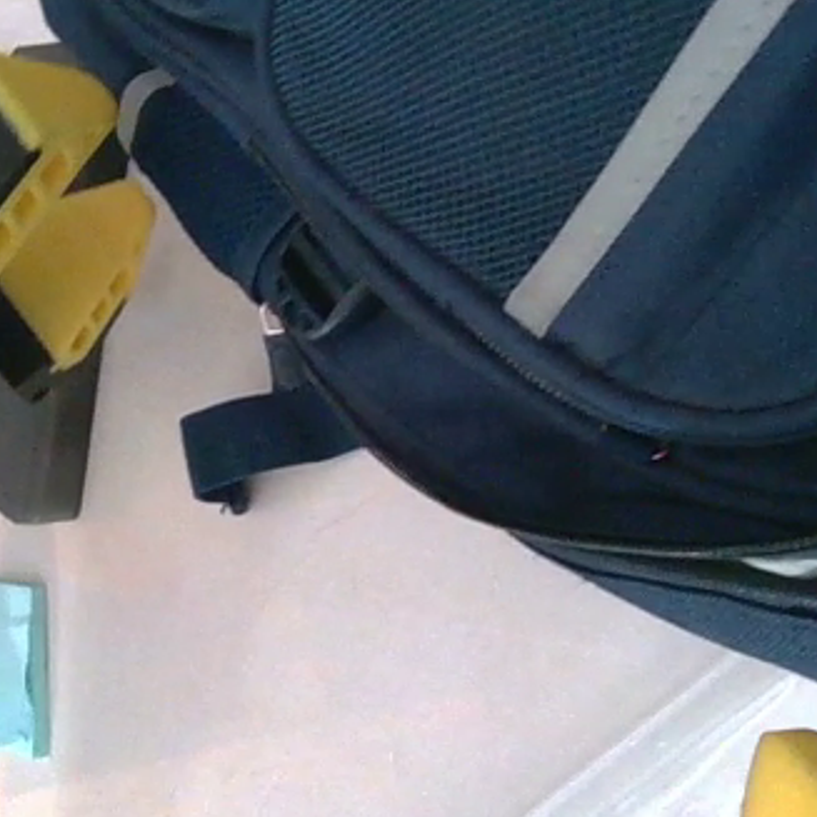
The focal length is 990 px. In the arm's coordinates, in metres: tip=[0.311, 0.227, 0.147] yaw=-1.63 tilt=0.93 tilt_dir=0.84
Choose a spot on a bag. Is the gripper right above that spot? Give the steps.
Bag: pixel (610, 123)
Spot straight below the gripper: (784, 657)
Gap right in the picture ~ -0.018 m
Gap up in the picture ~ 0.087 m
Picture right, in the arm's axes = (cos(yaw), sin(yaw)) = (cos(-1.63), sin(-1.63)) = (-0.059, -0.998)
Picture up, in the arm's axes = (-sin(yaw), cos(yaw)) = (0.998, -0.059)
Move = gap right * picture right + gap up * picture up = -0.018 * (-0.059, -0.998) + 0.087 * (0.998, -0.059) = (0.088, 0.013) m
Target = tip + move = (0.311, 0.227) + (0.088, 0.013) = (0.399, 0.240) m
Distance to move = sqrt(0.088**2 + 0.013**2) = 0.089 m
Lined up (within 0.02 m)? 0.089 >= 0.02, so no
